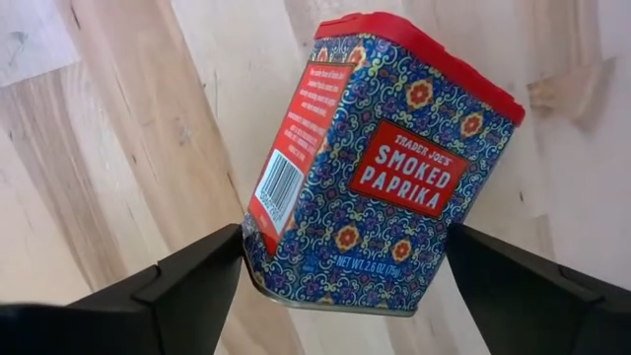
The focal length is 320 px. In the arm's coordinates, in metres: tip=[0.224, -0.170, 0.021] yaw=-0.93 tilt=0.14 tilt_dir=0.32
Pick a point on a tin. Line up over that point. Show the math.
Tin: at (385, 168)
Where the gripper would land: (347, 236)
Gap right in the picture ≈ 0.008 m
Gap up in the picture ≈ 0.027 m
Picture right, in the arm's axes = (cos(yaw), sin(yaw)) = (cos(-0.93), sin(-0.93)) = (0.598, -0.802)
Picture up, in the arm's axes = (-sin(yaw), cos(yaw)) = (0.802, 0.598)
Move = gap right × picture right + gap up × picture up = 0.008 × (0.598, -0.802) + 0.027 × (0.802, 0.598) = (0.026, 0.010) m
Goal = tip + move = (0.224, -0.170) + (0.026, 0.010) = (0.250, -0.160) m
Length of the move = √(0.026² + 0.010²) = 0.028 m
Lined up to begin with (within 0.02 m)? 0.028 ≥ 0.02, so no
